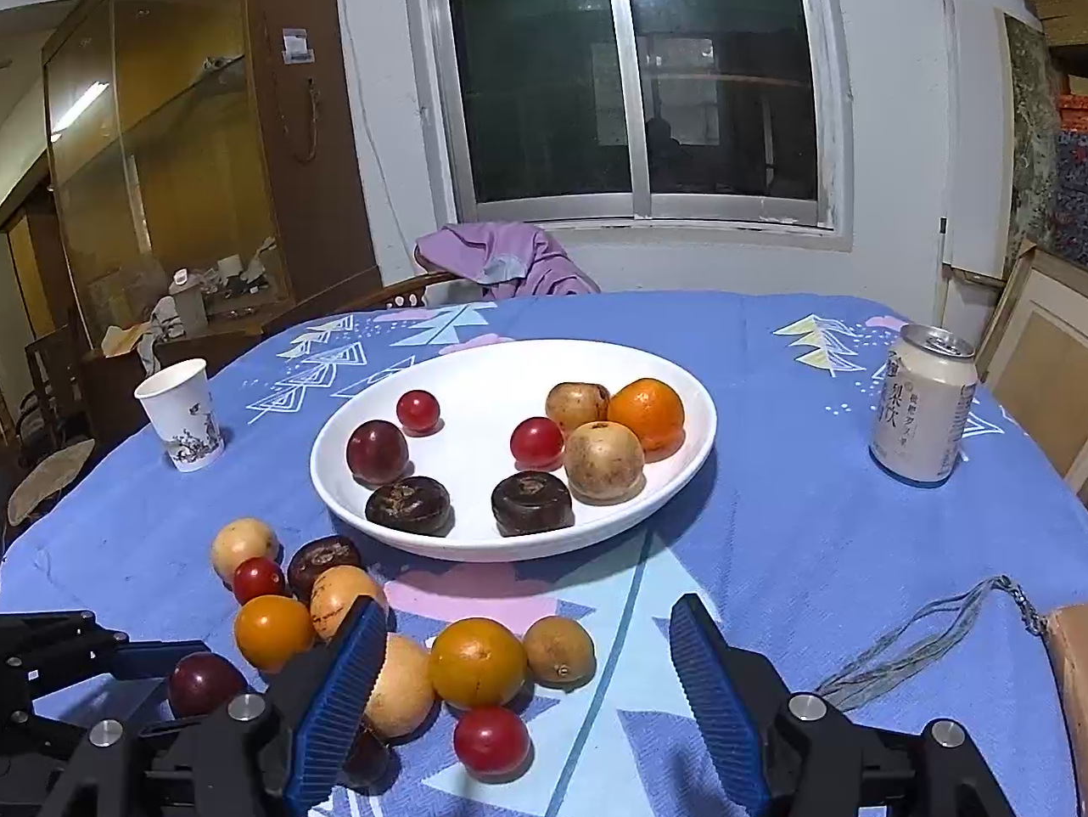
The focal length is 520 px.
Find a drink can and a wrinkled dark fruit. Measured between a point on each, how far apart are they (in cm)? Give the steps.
Drink can: pixel (930, 367), depth: about 23.4 cm
Wrinkled dark fruit: pixel (416, 505), depth: about 25.9 cm
Gap in the image plane: about 30.0 cm
Depth gap = 25.9 - 23.4 = 2.5 cm
Straight-line distance = sqrt(gap in the image plane^2 + depth gap^2) = sqrt(30.0^2 + 2.5^2) = 30.1 cm
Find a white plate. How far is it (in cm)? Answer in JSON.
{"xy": [486, 391], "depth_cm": 41.4}
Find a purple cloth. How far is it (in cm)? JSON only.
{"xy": [515, 260], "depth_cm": 110.3}
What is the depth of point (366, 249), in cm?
142.5
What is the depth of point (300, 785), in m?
0.062
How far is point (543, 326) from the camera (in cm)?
54.7
